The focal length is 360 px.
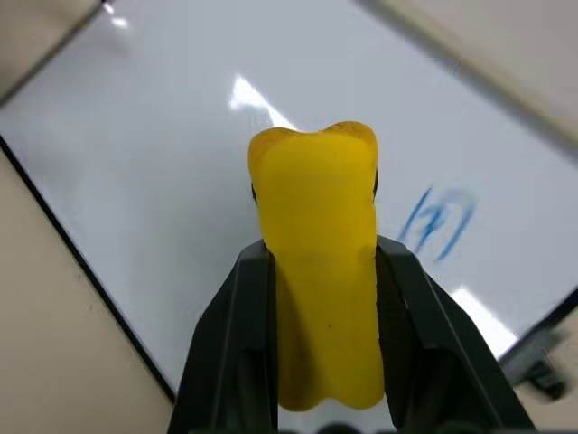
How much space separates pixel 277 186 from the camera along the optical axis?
0.088 m

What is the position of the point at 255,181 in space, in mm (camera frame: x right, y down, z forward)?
(-8, -9, 93)

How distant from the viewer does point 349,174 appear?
87 mm

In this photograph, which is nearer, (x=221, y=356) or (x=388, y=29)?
(x=221, y=356)

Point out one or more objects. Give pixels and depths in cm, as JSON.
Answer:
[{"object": "eraser", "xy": [318, 272], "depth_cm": 8.2}, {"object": "drawings", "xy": [440, 221], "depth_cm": 17.0}]

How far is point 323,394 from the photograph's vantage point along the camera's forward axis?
8.2 cm

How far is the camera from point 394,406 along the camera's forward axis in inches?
2.84

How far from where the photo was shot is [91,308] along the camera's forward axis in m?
0.197

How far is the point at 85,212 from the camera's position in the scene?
21.0cm

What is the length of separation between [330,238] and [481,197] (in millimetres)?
122

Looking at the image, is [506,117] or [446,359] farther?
[506,117]

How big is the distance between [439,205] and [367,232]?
10.2 centimetres

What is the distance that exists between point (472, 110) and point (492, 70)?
25 millimetres

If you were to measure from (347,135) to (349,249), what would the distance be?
0.031 metres

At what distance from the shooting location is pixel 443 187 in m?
0.173

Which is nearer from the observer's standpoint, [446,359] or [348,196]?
[446,359]

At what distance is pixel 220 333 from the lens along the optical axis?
0.214 ft

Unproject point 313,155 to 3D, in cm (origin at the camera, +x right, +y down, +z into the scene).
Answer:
(0.7, -1.5, 8.7)
